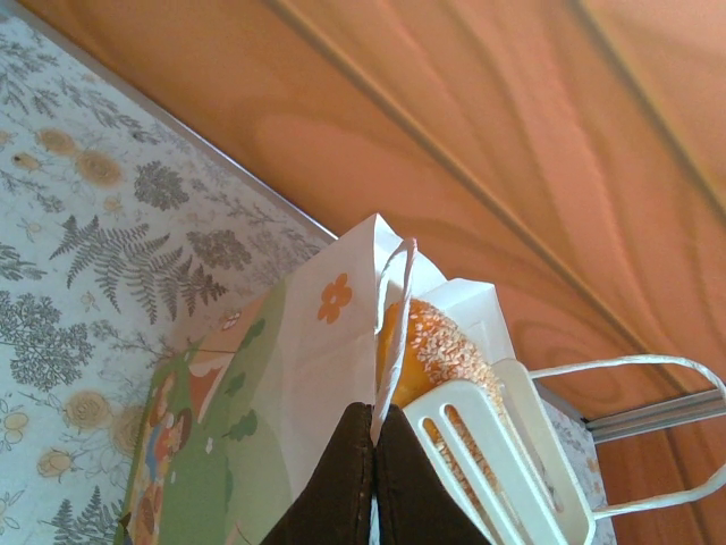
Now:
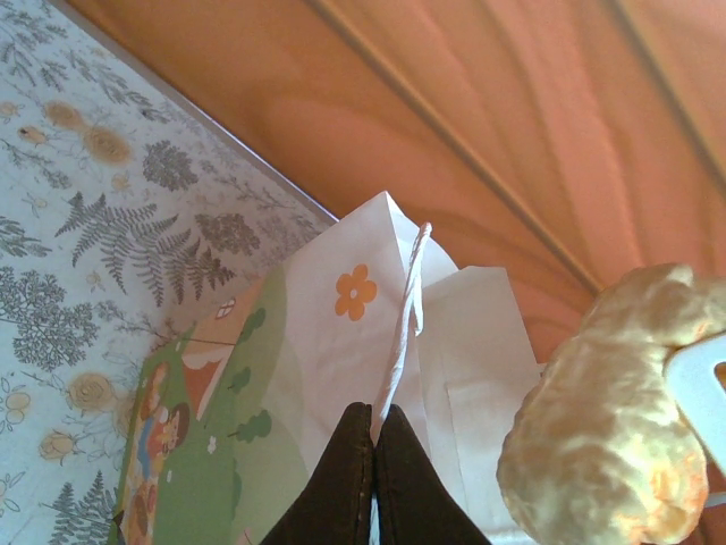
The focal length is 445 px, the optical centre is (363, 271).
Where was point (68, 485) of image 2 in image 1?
[66, 501]
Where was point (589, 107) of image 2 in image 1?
[567, 115]
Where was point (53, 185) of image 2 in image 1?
[47, 210]
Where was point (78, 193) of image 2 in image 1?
[72, 216]
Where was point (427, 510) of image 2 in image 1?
on the gripper
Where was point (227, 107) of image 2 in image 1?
[216, 126]
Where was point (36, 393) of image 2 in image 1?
[34, 413]
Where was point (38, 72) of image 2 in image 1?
[30, 100]
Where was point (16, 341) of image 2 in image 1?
[13, 362]
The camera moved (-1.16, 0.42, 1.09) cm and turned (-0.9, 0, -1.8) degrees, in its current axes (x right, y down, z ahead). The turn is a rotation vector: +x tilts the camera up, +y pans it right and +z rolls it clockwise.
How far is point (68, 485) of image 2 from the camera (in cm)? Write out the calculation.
Same point in image 1: (66, 501)
Lens distortion: small
With the camera's turn undone = (66, 501) rotated by (0.9, 0, 1.8) degrees = (61, 483)
Shift in x = 61 - 68 = -7 px, too small to triangulate
Estimated depth ≈ 28.8 cm
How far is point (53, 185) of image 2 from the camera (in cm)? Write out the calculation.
Same point in image 1: (47, 210)
Lens distortion: small
With the camera's turn undone = (47, 210) rotated by (0.9, 0, 1.8) degrees = (48, 193)
Shift in y = 193 - 185 = 8 px, too small to triangulate
Estimated depth ≈ 36.4 cm
